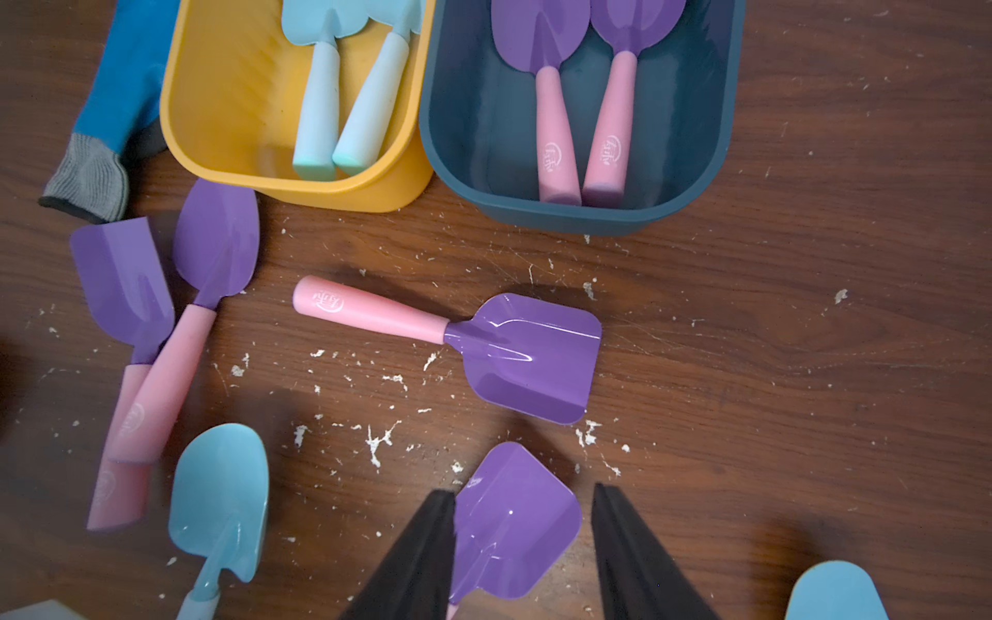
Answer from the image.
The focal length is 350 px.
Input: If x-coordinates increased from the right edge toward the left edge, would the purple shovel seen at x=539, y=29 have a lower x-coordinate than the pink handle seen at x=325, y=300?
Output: Yes.
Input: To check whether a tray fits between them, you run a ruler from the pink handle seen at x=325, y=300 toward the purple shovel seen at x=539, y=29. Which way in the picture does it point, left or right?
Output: Right.
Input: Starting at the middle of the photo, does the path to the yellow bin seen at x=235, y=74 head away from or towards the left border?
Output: Towards.
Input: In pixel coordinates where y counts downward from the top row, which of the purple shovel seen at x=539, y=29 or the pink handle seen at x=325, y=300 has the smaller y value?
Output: The purple shovel.
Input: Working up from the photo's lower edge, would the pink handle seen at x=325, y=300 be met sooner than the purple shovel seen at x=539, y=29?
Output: Yes.
